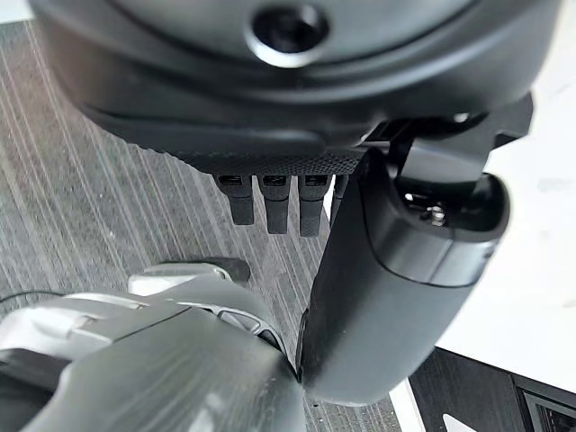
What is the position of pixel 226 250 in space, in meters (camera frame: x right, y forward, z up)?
(-0.158, 0.575, -0.050)

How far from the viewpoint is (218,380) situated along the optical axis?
0.066m

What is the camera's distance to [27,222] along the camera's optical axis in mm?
476

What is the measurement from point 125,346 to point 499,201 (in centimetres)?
8.4

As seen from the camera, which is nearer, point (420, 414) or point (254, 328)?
point (254, 328)

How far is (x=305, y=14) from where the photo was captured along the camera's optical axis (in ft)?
0.130

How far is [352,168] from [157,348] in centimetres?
8.1

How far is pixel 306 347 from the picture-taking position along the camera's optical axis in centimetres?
8.9

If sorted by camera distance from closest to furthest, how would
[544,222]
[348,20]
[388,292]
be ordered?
[348,20]
[388,292]
[544,222]

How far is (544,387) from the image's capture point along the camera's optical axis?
0.310 metres

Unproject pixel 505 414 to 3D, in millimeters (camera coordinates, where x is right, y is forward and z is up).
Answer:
(282, 373, -259)

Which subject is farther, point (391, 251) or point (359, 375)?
point (359, 375)

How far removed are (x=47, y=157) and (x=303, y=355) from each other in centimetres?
62.6

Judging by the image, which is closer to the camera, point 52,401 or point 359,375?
point 52,401

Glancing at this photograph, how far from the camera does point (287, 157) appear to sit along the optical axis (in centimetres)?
9.4

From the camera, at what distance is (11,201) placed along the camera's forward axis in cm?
46.9

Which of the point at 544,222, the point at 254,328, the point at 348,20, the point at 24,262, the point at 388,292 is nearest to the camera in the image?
the point at 348,20

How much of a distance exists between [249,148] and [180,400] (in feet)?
0.182

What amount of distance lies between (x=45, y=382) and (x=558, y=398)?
44.7cm

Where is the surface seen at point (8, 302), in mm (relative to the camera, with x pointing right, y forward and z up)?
(-507, 464, -132)

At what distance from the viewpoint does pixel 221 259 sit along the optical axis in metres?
0.571

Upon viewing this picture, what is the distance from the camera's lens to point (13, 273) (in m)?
0.468
